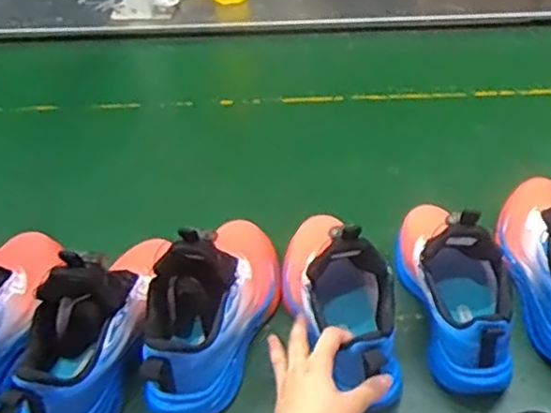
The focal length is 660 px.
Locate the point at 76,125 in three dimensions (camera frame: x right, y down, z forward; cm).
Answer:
(-28.3, -11.7, 101.9)

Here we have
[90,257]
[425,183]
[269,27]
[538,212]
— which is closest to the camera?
[90,257]

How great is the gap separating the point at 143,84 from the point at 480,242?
2.515 ft

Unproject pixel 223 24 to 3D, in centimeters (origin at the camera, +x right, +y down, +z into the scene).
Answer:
(-8.5, -31.3, 118.5)

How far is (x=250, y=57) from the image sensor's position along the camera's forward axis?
121.0 cm

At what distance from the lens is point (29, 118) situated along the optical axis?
102.4 cm

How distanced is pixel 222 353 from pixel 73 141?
503 mm

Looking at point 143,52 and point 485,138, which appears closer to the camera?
point 485,138

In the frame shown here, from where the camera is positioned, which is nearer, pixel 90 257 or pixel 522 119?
pixel 90 257

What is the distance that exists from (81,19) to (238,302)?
2.517 ft

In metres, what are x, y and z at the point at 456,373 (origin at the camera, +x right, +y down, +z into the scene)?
(0.169, 0.157, 0.597)

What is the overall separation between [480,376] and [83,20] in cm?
93.9

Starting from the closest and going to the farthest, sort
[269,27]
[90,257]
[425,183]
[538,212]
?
[90,257]
[538,212]
[425,183]
[269,27]

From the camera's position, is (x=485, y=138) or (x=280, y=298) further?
(x=485, y=138)

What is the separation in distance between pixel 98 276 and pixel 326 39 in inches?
28.47

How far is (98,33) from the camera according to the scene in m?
1.214

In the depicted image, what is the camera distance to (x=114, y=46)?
1220mm

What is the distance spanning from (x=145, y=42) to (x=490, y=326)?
0.877 m

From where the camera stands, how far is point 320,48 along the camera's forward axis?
3.901ft

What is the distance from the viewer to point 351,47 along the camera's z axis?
3.920 feet

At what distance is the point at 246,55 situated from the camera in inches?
47.71

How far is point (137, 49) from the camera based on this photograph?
1.217 meters

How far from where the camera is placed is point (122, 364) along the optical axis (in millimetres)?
663
